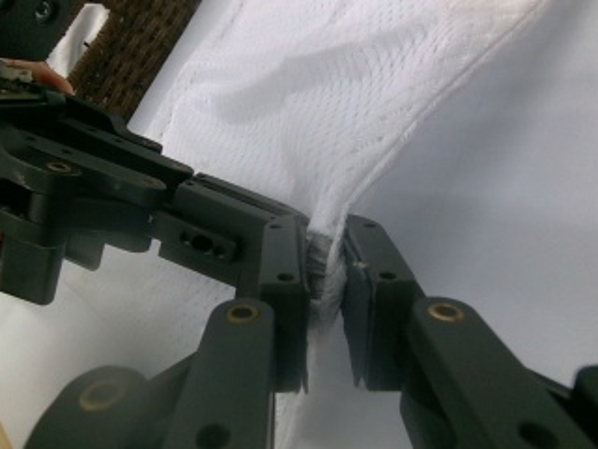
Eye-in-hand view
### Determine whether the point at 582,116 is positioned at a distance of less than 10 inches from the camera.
Yes.

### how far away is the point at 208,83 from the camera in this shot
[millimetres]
280 millimetres.

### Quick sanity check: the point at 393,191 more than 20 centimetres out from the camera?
No.

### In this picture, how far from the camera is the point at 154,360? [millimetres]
Its depth is about 204 millimetres.

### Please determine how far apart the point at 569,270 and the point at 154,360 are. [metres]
Somewhere around 0.183 metres.

